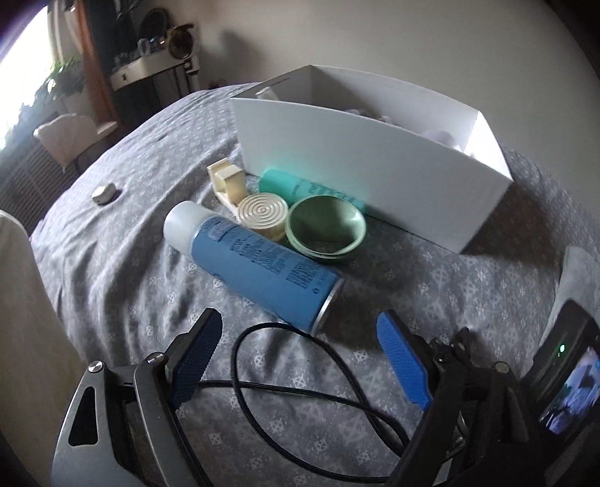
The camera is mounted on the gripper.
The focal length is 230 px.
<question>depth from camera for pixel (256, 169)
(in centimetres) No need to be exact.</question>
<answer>26 cm</answer>
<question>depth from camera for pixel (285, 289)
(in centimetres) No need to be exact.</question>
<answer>15 cm</answer>
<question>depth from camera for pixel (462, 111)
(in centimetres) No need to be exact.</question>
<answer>21 cm</answer>
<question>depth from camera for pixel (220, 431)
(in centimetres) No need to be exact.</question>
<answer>13 cm</answer>
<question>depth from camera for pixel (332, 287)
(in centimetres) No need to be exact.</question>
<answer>15 cm</answer>
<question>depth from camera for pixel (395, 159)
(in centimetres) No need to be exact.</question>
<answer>17 cm</answer>
